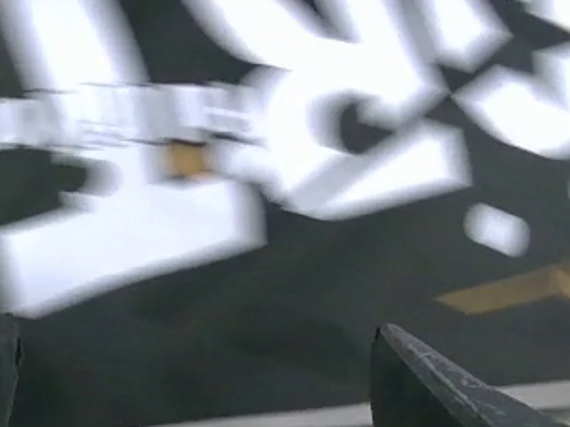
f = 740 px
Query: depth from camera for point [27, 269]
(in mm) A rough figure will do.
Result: 242
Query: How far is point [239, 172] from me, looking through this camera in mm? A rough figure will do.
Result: 279
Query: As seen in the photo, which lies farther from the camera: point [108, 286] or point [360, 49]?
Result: point [360, 49]
